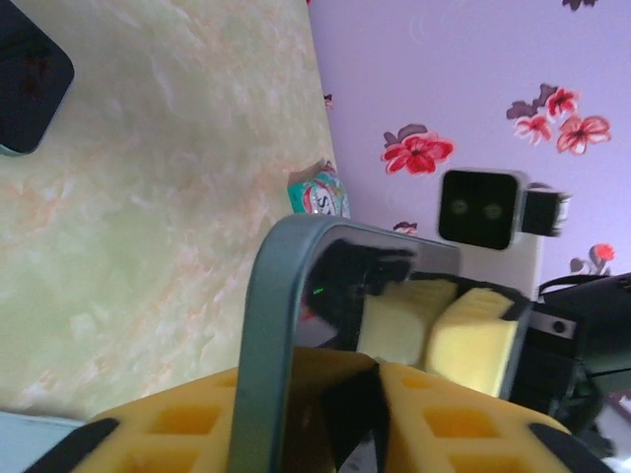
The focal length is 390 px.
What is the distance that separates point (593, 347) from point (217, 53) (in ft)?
1.262

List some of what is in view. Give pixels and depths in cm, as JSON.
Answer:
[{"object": "small green-and-red packet", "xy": [319, 193], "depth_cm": 50.2}, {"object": "dark grey-green slab", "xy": [264, 336], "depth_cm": 5.3}]

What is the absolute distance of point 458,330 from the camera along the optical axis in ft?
0.458

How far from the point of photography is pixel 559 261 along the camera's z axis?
60.8cm

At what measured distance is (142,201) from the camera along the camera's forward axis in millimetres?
266

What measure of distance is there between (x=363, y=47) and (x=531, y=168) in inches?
13.08

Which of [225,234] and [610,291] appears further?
[225,234]

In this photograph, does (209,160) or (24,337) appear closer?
(24,337)

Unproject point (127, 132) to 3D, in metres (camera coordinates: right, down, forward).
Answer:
(-0.127, -0.070, 0.260)

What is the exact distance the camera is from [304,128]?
55.4cm

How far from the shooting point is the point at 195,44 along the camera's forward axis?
0.341 meters

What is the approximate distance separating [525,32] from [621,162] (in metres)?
0.232

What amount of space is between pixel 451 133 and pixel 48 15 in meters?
0.550

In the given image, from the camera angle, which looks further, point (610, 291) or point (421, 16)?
point (421, 16)

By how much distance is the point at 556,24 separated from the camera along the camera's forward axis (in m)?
0.541

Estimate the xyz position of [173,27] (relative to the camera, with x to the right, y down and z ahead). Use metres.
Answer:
(-0.117, -0.172, 0.315)

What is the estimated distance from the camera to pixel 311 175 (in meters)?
0.562

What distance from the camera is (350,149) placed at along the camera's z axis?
2.255ft
